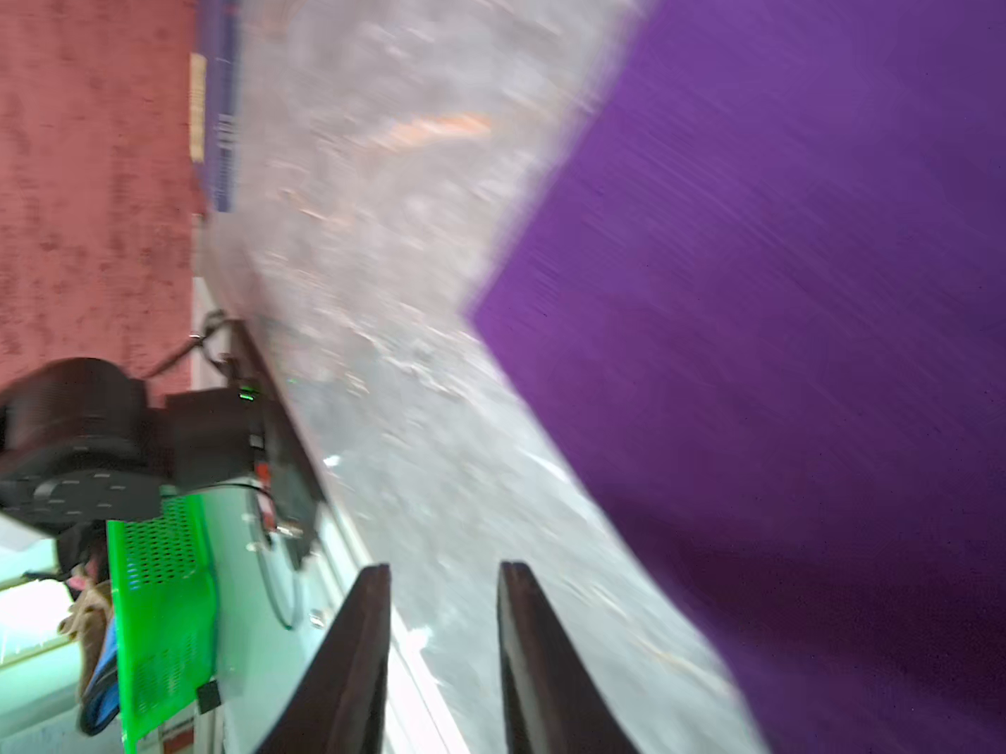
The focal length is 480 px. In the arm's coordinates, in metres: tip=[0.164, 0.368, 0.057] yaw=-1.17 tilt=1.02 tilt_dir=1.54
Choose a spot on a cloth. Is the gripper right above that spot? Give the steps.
Cloth: at (800, 315)
Going straight down, the gripper lands at: (597, 526)
Error right in the picture ≈ 0.040 m
Error up in the picture ≈ 0.054 m
Picture right, in the arm's axes = (cos(yaw), sin(yaw)) = (cos(-1.17), sin(-1.17)) = (0.390, -0.921)
Picture up, in the arm's axes = (-sin(yaw), cos(yaw)) = (0.921, 0.390)
Move = error right × picture right + error up × picture up = 0.040 × (0.390, -0.921) + 0.054 × (0.921, 0.390) = (0.065, -0.016) m
Goal = tip + move = (0.164, 0.368) + (0.065, -0.016) = (0.229, 0.352) m
Distance to move = √(0.065² + (-0.016)²) = 0.067 m
Lined up (within 0.02 m)? 0.067 ≥ 0.02, so no
